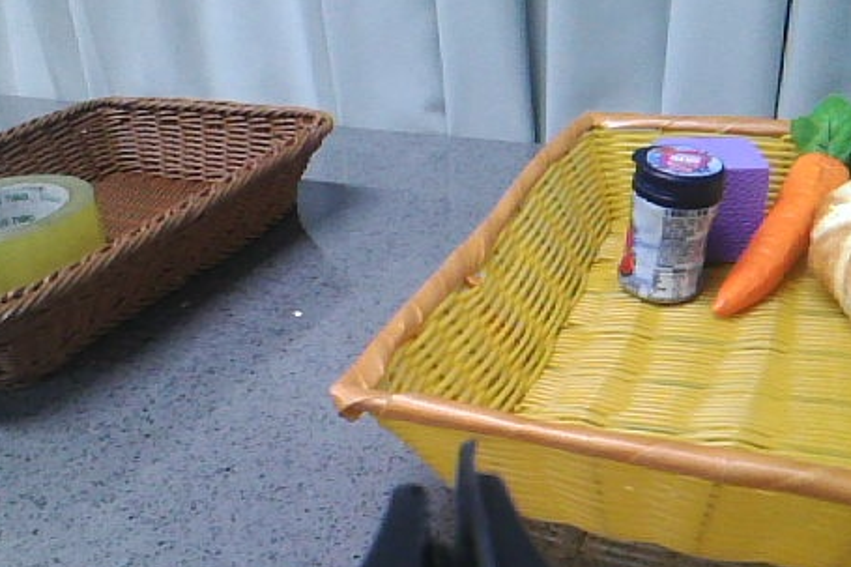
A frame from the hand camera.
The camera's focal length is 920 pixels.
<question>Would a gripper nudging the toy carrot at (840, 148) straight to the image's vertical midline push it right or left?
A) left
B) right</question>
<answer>A)</answer>
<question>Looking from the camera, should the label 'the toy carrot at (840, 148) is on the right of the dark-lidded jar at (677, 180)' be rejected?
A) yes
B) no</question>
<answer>B)</answer>
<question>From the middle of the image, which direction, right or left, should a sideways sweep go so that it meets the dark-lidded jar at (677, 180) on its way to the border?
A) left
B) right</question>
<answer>B)</answer>
